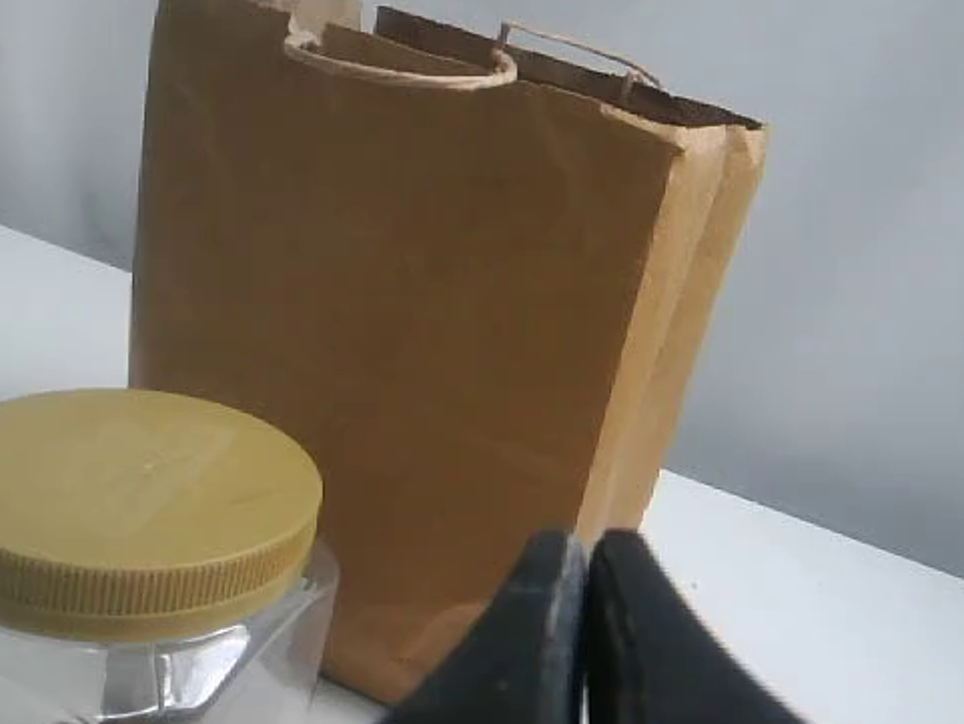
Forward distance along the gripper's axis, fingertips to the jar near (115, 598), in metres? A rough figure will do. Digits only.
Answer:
0.09
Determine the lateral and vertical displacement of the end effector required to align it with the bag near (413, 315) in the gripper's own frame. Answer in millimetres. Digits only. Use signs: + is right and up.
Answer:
-57, -34
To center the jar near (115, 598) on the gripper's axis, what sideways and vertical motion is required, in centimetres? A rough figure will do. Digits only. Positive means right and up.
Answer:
-10, -5
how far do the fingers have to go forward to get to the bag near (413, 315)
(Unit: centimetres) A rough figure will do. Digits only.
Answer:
25
